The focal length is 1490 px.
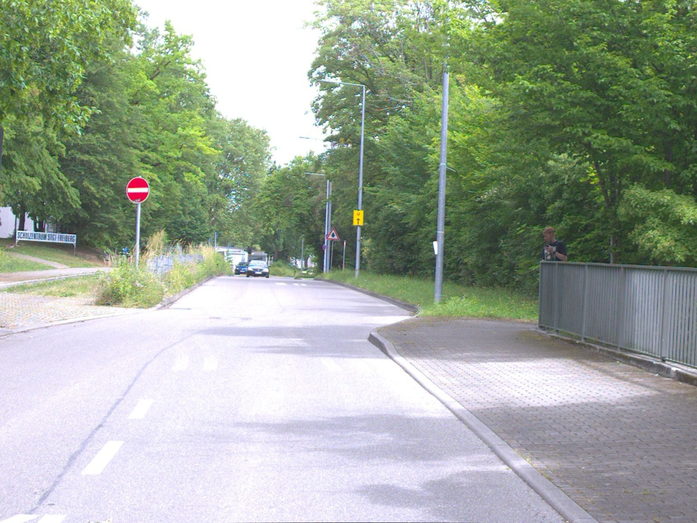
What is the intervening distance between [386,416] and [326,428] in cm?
101

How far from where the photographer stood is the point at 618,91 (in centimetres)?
2051

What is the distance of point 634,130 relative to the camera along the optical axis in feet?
66.2

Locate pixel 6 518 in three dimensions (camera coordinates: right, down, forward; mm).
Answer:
(-1876, 1401, 8184)

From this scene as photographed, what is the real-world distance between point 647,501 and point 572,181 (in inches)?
902

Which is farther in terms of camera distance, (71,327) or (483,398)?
(71,327)

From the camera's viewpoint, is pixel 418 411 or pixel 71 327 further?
pixel 71 327

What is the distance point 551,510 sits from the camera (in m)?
8.60

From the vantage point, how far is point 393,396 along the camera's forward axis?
14980 mm

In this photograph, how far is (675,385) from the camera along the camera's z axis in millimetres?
15406

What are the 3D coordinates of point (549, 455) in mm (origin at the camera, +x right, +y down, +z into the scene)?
(1441, 1380, 10683)

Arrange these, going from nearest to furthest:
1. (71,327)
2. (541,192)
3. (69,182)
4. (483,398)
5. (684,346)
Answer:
1. (483,398)
2. (684,346)
3. (71,327)
4. (541,192)
5. (69,182)

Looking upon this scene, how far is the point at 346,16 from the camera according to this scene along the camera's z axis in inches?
2464

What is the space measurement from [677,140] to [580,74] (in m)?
2.98

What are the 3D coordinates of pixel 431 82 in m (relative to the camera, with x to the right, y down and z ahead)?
(3.33, -7.19, 60.29)

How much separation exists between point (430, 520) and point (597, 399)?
20.4ft

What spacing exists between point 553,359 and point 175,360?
188 inches

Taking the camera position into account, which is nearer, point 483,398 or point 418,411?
point 418,411

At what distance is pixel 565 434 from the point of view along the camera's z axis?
1174 cm

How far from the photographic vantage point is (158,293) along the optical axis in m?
32.0

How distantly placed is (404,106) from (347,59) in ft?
10.7

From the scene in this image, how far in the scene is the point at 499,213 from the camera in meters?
40.7

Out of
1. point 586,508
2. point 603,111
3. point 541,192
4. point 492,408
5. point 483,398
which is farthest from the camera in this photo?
point 541,192
